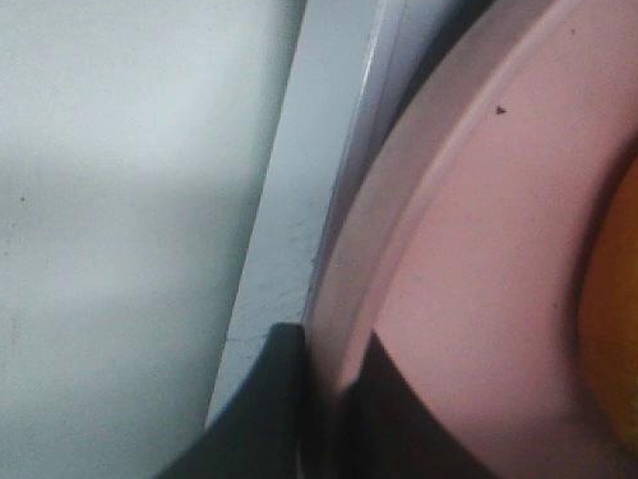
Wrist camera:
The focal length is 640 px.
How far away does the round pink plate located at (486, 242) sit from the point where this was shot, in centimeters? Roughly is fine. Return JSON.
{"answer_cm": 13}
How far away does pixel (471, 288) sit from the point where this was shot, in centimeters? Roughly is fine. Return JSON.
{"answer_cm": 13}
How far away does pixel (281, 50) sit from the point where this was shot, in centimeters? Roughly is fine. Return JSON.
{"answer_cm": 19}
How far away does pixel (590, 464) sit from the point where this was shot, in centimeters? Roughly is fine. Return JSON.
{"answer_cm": 16}
